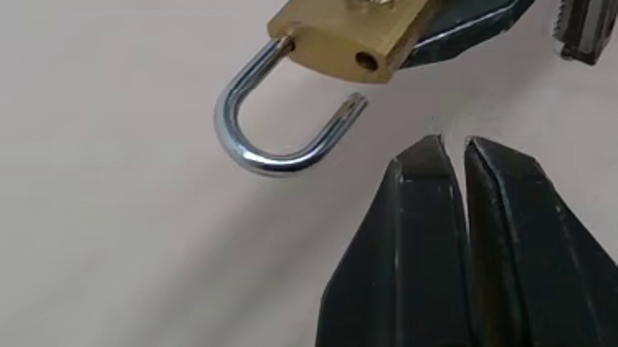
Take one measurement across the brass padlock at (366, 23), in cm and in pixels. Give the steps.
Real size ≈ 2.3 cm
Edge pixels: (283, 6), (419, 34)
Apparent size = √((419 - 283)² + (34 - 6)²) = 139 px
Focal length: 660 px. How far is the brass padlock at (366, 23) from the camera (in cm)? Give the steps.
Depth = focal length · real size / apparent size = 660 · 2.3 / 139 = 10.9 cm
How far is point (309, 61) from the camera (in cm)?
10.8
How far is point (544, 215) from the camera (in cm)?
7.5
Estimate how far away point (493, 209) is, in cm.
7.5
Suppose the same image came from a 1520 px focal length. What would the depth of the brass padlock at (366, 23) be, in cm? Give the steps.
Depth = focal length · real size / apparent size = 1520 · 2.3 / 139 = 25.2 cm
